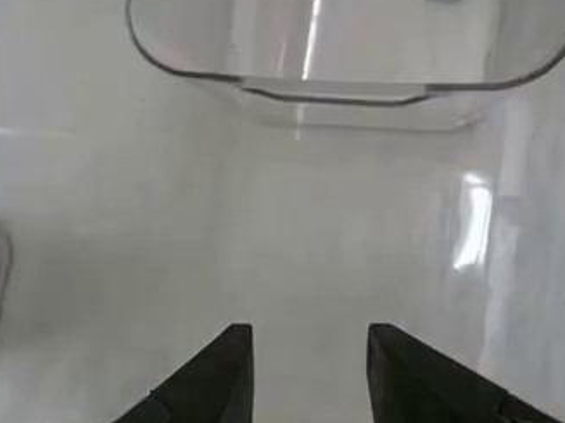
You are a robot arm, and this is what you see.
Q: Is the spot at pixel (9, 156) nearer than 50 cm to the camera or not? Return JSON.
A: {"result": true}
Q: Depth of the spot at pixel (332, 378) from the viewer? Measure in centimeters. Roughly is fine. Return JSON.
A: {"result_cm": 30}
Q: Checking: how far is the spot at pixel (258, 61) from my camera right now? Measure in centimeters. Roughly is fine. Return JSON.
A: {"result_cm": 33}
Q: Along the viewing direction, how far away is the spot at pixel (197, 337)? Measure in centimeters. Roughly is fine. Return JSON.
A: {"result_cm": 32}
Q: Any idea how far the spot at pixel (30, 392) is from the spot at pixel (9, 156)? Measure in centimeters. Roughly is fine. Return JSON.
A: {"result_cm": 15}
Q: Please report the distance between the lens and the spot at pixel (322, 251). Measure in centimeters. Roughly is fine. Return JSON.
A: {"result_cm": 31}
